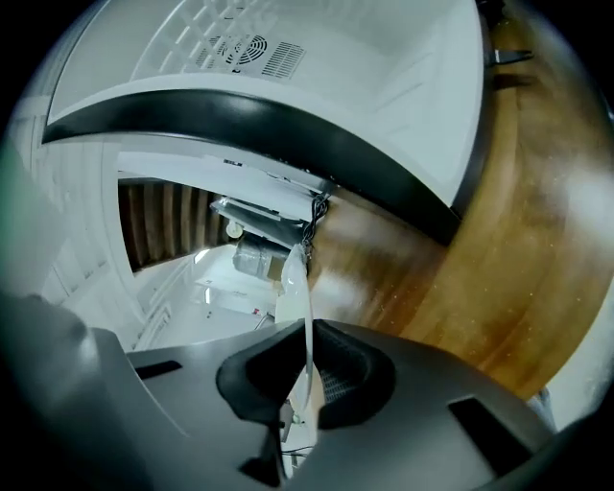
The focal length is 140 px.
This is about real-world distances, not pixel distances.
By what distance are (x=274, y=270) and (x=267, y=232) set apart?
868 mm

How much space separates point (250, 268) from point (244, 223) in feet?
4.848

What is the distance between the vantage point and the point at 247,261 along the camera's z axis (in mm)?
2286

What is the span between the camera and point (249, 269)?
2343mm

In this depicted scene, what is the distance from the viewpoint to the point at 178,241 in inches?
80.95

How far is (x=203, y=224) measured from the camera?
2290mm

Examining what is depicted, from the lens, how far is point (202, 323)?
2581 mm

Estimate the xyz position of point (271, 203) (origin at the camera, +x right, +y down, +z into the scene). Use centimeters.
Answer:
(-29.7, -35.6, 113.5)

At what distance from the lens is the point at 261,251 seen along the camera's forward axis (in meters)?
2.290

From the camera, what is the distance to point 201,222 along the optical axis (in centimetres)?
226.6

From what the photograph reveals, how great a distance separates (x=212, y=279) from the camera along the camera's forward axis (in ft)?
10.965

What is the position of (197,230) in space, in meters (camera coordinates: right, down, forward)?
(-2.041, -0.316, 2.311)

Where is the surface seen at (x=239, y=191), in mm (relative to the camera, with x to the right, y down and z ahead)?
(-545, -451, 1060)

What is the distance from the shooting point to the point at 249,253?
2250mm

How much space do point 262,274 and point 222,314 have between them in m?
1.784
